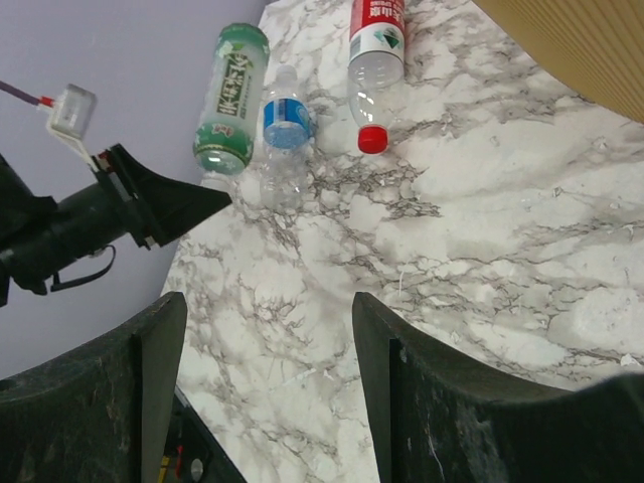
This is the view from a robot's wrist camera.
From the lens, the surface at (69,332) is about 79 cm away.
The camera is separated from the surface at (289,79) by 70 cm.
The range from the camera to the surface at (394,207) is 48 cm.
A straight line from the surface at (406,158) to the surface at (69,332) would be 70 cm long.
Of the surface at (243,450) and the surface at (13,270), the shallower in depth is the surface at (13,270).
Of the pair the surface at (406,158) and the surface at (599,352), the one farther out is the surface at (406,158).
